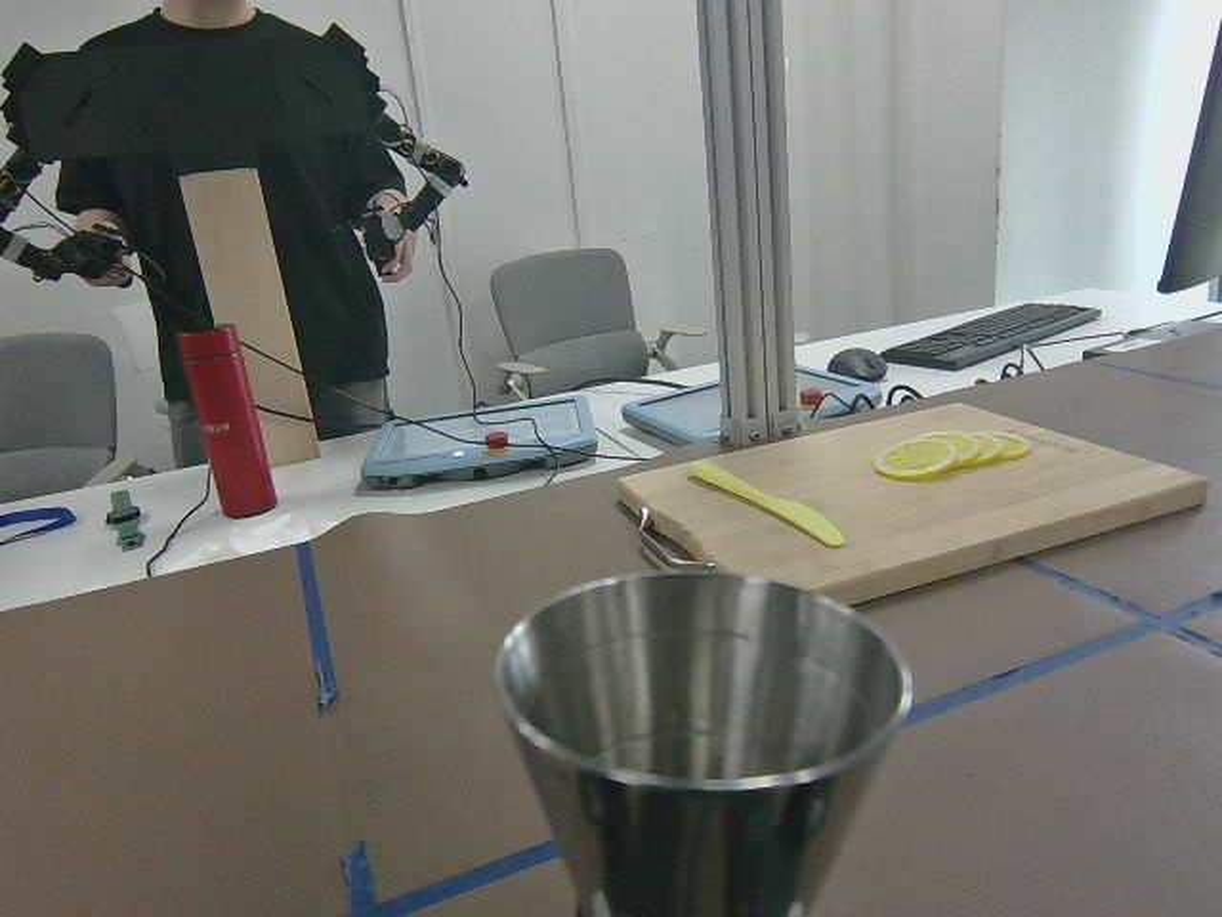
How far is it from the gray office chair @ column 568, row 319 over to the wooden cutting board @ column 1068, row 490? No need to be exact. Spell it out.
Two thousand thirteen millimetres.
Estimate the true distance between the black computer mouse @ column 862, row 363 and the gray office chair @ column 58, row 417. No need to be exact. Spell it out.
One thousand six hundred eighty-five millimetres.
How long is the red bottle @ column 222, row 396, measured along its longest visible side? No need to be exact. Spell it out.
Two hundred seventeen millimetres.
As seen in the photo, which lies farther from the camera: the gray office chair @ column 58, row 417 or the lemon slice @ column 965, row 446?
The gray office chair.
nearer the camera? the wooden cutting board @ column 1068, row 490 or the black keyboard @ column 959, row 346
The wooden cutting board.
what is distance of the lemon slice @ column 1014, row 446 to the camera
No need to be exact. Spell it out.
Six hundred fifty-eight millimetres.
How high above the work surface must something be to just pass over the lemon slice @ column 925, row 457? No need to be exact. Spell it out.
Twenty-seven millimetres.
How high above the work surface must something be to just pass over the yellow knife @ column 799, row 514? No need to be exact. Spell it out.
Twenty-four millimetres.
